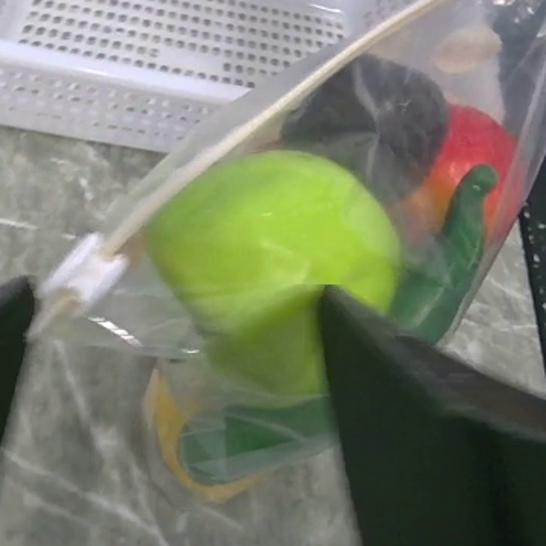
<question>Sweeping the smooth lime apple seen at (x=276, y=224) farther from the green pepper seen at (x=431, y=295): fingers go on which side of the smooth lime apple seen at (x=276, y=224), right or left, in the camera view?
A. left B. right</question>
<answer>B</answer>
<question>Suppose each object is pasted where the other one was. Is the smooth lime apple seen at (x=276, y=224) now to the left or right of the green pepper seen at (x=431, y=295)?
A. right B. left</question>
<answer>A</answer>
